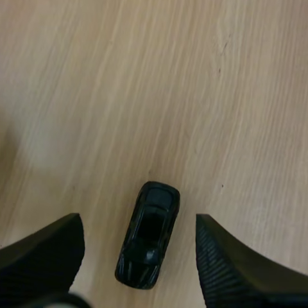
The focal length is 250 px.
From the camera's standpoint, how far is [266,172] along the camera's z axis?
17.8 cm

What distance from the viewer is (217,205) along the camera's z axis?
17.5cm

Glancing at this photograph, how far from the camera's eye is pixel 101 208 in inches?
6.88

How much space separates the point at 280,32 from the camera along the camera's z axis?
194 mm

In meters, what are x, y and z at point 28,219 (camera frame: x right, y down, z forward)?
(-0.086, 0.045, 0.174)

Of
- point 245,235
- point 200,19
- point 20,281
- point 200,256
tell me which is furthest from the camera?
point 200,19

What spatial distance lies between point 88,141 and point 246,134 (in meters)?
0.116

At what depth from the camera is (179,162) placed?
0.179 metres

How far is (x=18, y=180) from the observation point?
178 millimetres

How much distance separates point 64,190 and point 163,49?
127 millimetres

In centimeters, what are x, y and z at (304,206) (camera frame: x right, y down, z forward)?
(11.0, 3.9, 17.4)

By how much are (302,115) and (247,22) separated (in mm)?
86

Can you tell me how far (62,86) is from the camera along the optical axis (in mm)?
188

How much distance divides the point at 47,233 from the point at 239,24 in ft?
0.653

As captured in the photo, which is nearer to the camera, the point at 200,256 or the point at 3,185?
the point at 200,256

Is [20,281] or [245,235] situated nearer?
[20,281]

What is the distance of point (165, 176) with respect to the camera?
0.584 ft
